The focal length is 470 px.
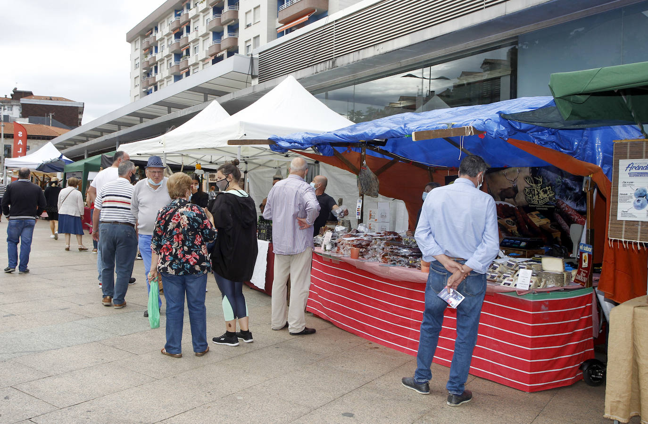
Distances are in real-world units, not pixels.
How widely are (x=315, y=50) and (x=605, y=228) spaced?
9927mm

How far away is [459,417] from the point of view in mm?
3301

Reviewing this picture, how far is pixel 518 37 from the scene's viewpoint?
27.8ft

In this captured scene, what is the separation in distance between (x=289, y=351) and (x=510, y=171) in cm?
416

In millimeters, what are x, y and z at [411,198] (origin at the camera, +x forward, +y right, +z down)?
(7500, 1384, -210)

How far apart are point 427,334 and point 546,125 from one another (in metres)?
1.94

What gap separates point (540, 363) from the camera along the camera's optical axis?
374 cm

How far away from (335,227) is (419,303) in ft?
6.65

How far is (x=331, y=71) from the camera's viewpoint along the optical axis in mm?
12000

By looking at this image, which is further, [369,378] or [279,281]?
[279,281]

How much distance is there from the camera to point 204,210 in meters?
4.71

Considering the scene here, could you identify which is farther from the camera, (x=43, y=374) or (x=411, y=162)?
(x=411, y=162)

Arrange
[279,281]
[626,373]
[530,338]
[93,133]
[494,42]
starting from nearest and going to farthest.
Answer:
[626,373] < [530,338] < [279,281] < [494,42] < [93,133]

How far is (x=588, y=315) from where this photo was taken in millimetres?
3994

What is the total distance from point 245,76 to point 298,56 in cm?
291

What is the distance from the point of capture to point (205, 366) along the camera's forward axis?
13.7ft

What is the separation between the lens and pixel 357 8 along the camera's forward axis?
1132 cm

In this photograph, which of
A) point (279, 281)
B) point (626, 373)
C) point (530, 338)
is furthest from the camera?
point (279, 281)

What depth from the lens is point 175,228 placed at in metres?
4.15

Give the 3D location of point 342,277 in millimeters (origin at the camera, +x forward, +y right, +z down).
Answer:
(5426, 209, 754)

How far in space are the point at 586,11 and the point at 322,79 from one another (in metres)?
6.93

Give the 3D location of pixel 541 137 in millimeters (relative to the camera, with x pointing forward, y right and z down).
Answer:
(4383, 2023, -688)
